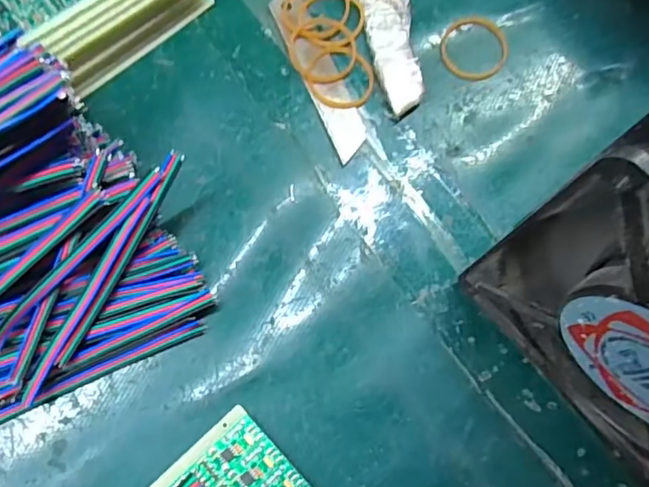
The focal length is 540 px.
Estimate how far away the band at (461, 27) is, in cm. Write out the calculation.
Opposite edges: (439, 49), (508, 49)
True size: about 3.4 cm
Apparent size = 508 - 439 = 69 px
Depth = focal length * true size / apparent size = 540 * 3.4 / 69 = 26.6 cm
